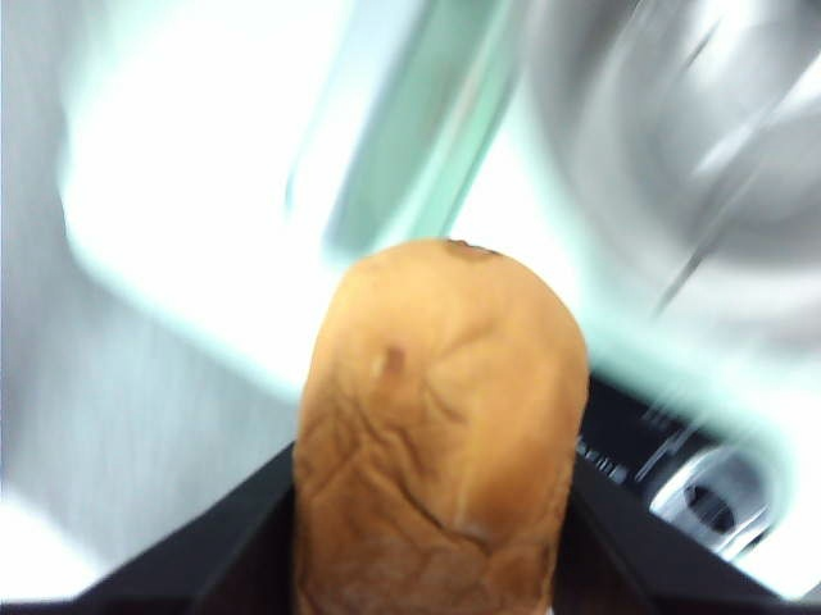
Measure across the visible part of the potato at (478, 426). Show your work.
Physical size ≈ 4.3 cm
Opposite edges: (299, 426), (579, 426)
Size in the image = 579 - 299 = 280 px
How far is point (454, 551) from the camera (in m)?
0.080
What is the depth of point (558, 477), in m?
0.082
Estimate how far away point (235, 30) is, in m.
0.224
